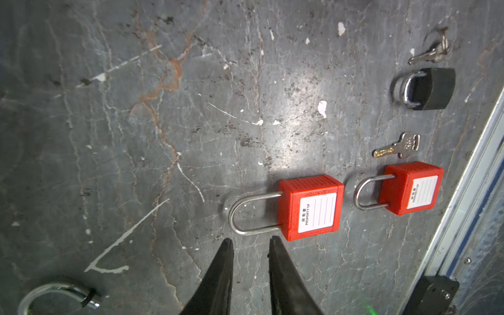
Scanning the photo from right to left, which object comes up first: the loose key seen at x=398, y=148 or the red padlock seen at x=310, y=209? The loose key
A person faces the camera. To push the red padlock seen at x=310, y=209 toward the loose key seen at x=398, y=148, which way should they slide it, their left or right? Left
